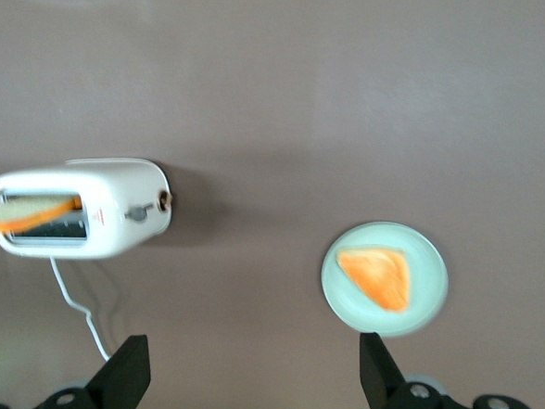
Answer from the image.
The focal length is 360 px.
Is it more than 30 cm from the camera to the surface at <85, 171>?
Yep
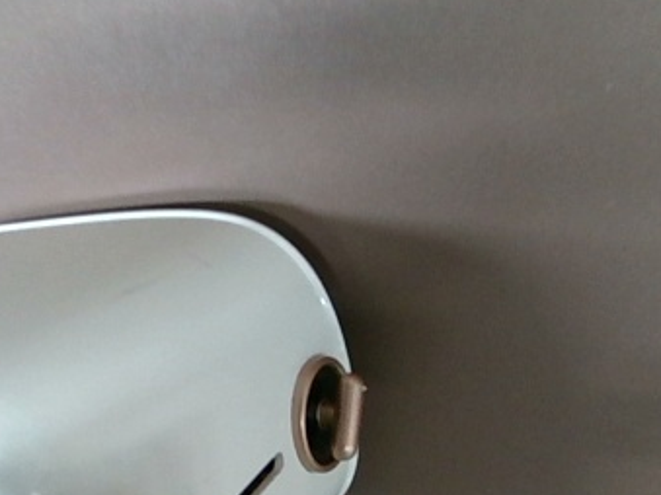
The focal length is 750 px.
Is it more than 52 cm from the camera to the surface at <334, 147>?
Nope
